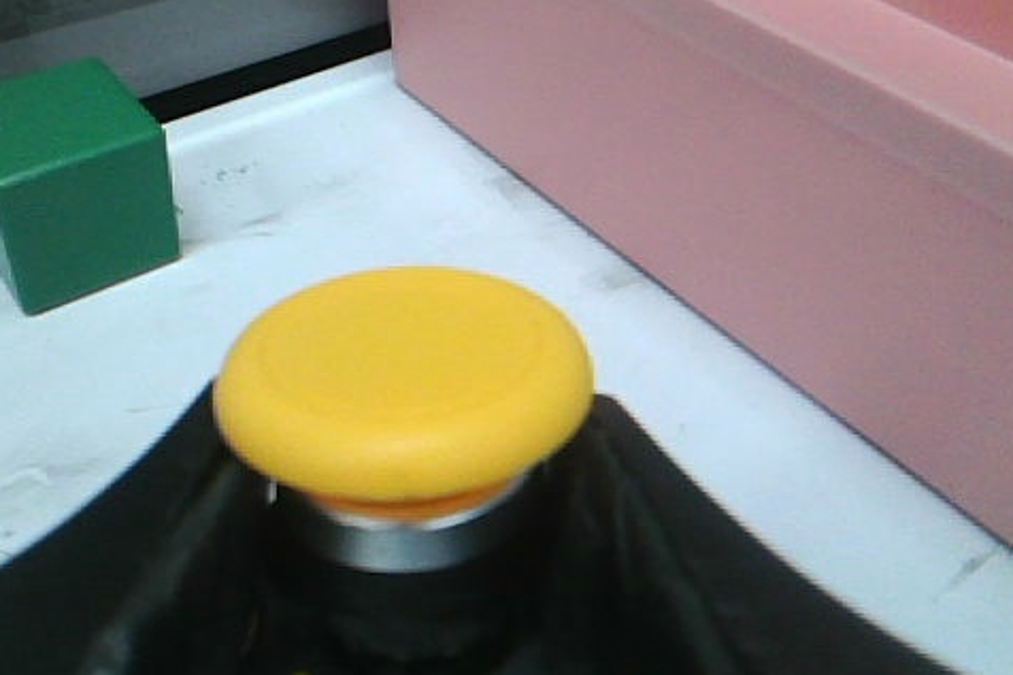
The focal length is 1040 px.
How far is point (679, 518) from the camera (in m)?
0.089
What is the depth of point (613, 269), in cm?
32.0
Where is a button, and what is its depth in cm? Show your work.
Pixel: (405, 388)
Edges: (216, 391), (590, 391)
Apparent size = 590 - 216 = 374 px
Actual size ≈ 3.7 cm
Depth = focal length * actual size / apparent size = 1040 * 3.7 / 374 = 10.3 cm
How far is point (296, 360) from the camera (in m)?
0.104
